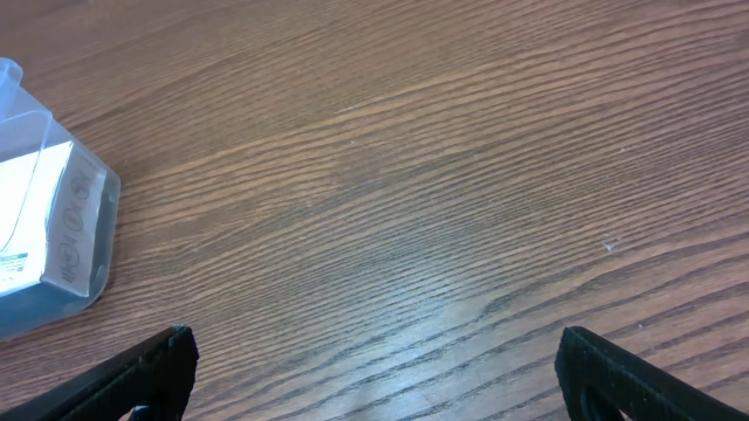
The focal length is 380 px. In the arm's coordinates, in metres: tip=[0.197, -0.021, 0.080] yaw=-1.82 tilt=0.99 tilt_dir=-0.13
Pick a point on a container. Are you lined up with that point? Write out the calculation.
Container: pixel (59, 183)
Where the gripper would land, going straight down: (408, 390)
Offset right in the picture ≈ -0.205 m
Offset up in the picture ≈ 0.113 m
Picture right, in the arm's axes = (cos(yaw), sin(yaw)) = (cos(-1.82), sin(-1.82)) = (-0.247, -0.969)
Picture up, in the arm's axes = (-sin(yaw), cos(yaw)) = (0.969, -0.247)
Move = offset right × picture right + offset up × picture up = -0.205 × (-0.247, -0.969) + 0.113 × (0.969, -0.247) = (0.160, 0.171) m
Goal = tip + move = (0.197, -0.021) + (0.160, 0.171) = (0.357, 0.150) m
Distance to move = √(0.160² + 0.171²) = 0.234 m
Lined up (within 0.02 m)? 0.234 ≥ 0.02, so no
